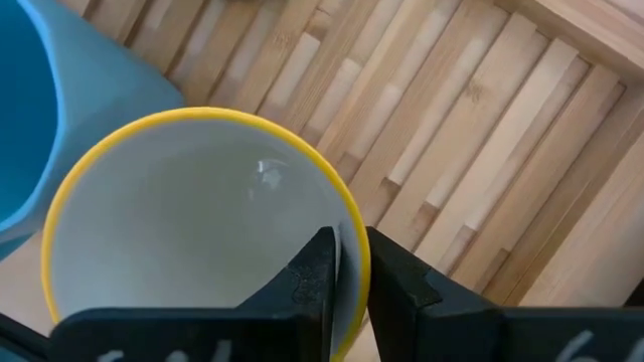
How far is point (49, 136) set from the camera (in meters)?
0.171

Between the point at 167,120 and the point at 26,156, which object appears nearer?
the point at 167,120

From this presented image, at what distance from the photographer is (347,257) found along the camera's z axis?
90mm

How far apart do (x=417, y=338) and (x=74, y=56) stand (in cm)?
11.8

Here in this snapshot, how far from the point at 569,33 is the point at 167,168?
0.666ft

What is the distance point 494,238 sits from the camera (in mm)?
191

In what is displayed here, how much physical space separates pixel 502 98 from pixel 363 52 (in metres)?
0.082

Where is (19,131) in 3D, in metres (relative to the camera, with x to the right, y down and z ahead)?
(-0.148, -0.025, 0.159)

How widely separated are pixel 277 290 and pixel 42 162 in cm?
16.5

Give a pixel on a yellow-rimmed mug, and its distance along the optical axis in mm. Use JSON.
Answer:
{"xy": [202, 212], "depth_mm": 127}

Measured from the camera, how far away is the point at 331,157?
0.188 meters

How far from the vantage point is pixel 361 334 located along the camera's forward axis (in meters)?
0.202

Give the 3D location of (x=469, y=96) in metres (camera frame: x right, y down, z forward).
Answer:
(0.083, -0.049, 0.182)

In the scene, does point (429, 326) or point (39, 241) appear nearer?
point (429, 326)

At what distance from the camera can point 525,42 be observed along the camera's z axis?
0.177 metres

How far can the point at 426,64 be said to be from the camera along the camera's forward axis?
18.0 cm

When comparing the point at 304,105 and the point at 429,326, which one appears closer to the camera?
the point at 429,326

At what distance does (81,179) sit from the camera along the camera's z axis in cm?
8.3
